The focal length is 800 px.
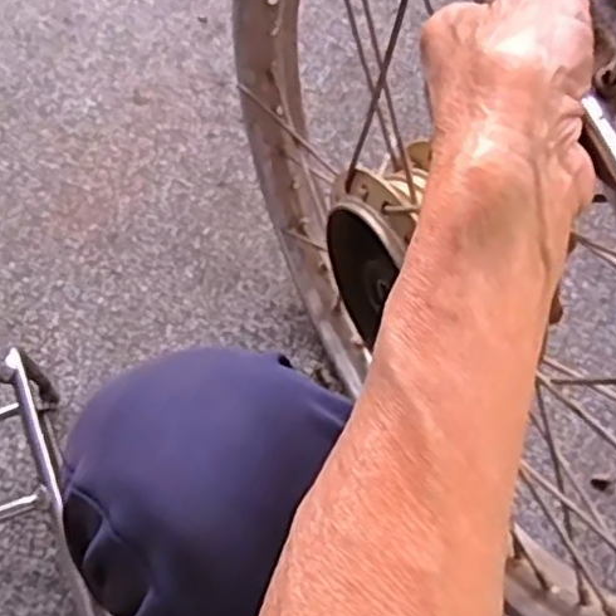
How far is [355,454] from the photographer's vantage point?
22.2 cm

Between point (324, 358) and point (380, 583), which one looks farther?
point (324, 358)

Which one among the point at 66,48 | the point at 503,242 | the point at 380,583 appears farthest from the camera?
the point at 66,48

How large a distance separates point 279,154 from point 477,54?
0.443m

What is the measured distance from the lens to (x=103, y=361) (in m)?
0.699

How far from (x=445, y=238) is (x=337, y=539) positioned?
0.283ft

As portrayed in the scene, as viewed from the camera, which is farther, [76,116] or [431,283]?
[76,116]

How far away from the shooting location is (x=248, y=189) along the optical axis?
76.5cm

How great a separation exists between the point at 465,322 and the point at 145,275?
0.542m

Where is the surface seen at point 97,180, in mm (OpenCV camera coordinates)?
(-203, -123, 752)

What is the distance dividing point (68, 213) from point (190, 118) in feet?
0.508

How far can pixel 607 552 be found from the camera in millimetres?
703

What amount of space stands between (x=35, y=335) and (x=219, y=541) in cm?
51.9

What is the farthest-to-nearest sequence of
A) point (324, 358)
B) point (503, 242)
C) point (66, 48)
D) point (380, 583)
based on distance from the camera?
point (66, 48)
point (324, 358)
point (503, 242)
point (380, 583)

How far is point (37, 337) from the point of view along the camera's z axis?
0.697m

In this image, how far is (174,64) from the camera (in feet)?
2.633

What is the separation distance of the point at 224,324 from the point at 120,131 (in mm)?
226

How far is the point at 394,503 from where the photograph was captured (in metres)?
0.212

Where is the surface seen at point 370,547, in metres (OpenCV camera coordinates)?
(0.015, 0.061, 0.209)

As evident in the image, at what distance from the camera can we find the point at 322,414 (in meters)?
0.254

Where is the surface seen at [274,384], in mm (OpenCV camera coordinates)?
(-11, 24, 254)

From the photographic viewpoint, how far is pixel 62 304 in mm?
710

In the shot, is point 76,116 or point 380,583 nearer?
point 380,583
